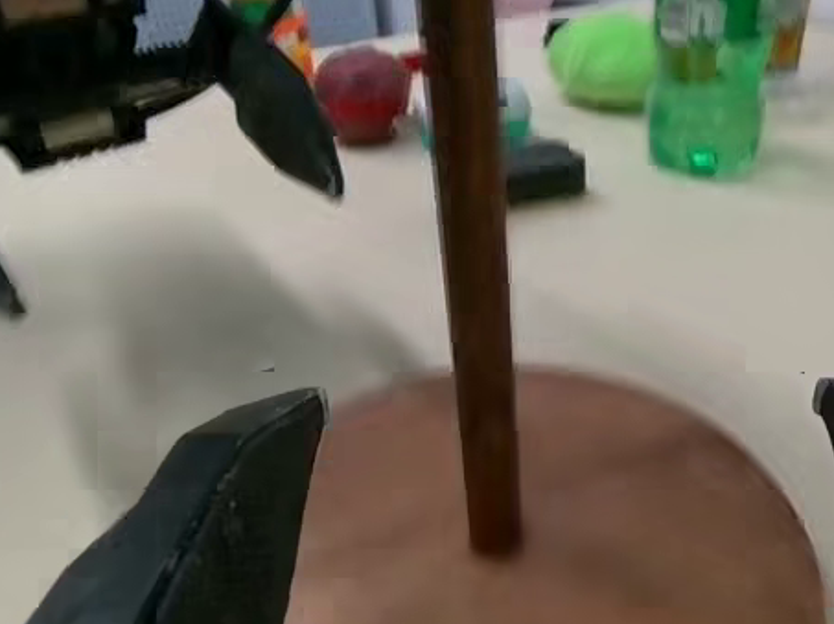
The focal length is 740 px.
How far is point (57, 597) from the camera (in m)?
0.058
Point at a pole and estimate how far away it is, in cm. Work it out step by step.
Pixel: (468, 214)
Endpoints: (440, 230), (505, 226)
Apparent span = √((505 − 440)² + (230 − 226)²) = 65 px
Actual span ≈ 1.2 cm
Distance = focal length × actual span ÷ apparent span = 740 × 1.2 ÷ 65 = 13.7 cm
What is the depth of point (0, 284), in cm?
18.0
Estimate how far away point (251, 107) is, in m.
0.221
